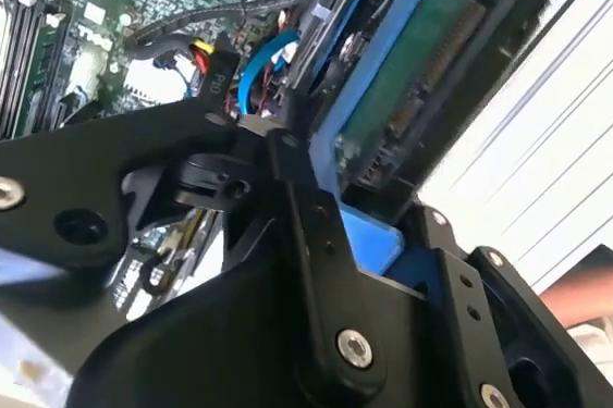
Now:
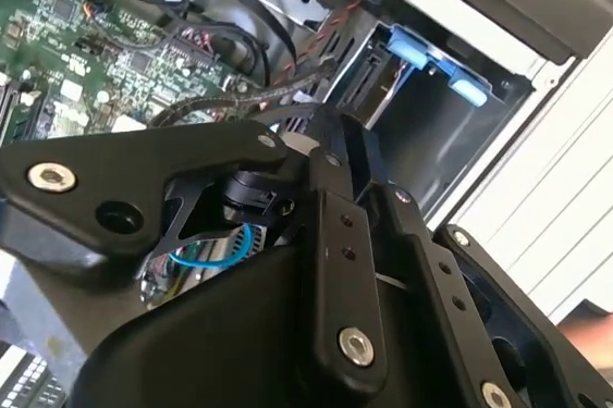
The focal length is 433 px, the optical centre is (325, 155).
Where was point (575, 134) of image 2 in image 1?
[609, 68]
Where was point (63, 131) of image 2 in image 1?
[89, 55]
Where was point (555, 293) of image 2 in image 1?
[576, 236]
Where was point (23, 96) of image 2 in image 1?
[48, 17]
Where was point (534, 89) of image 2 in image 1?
out of view
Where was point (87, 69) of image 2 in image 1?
out of view
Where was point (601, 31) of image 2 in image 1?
out of view
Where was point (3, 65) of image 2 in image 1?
out of view
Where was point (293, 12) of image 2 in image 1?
out of view
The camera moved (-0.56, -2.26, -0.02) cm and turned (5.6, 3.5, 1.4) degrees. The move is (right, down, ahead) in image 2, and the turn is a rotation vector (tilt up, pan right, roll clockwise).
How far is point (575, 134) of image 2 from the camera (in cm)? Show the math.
Match in image 1: (609, 68)
Lens distortion: small
Without the rotation = (609, 68) rotated by (-5.6, -3.5, -1.4) degrees = (567, 107)
Disparity in y = 107 - 134 = -27 px
Pixels from centre = 107 - 155 = -48 px
Depth = (focal length × move down - pixels from centre × move ahead) / disparity = (433 × (-2.26) - (-48) × (-0.02)) / (-27) = (-978.58 - 0.96) / (-27) = -979.54 / (-27) = 36.3 cm
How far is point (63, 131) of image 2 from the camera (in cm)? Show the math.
Match in image 1: (89, 55)
Lens distortion: small
Without the rotation = (89, 55) rotated by (-5.6, -3.5, -1.4) degrees = (56, 102)
Disparity in y = 102 - 131 = -29 px
Pixels from centre = 102 - 155 = -53 px
Depth = (focal length × move down - pixels from centre × move ahead) / disparity = (433 × (-2.26) - (-53) × (-0.02)) / (-29) = (-978.58 - 1.06) / (-29) = -979.64 / (-29) = 33.8 cm
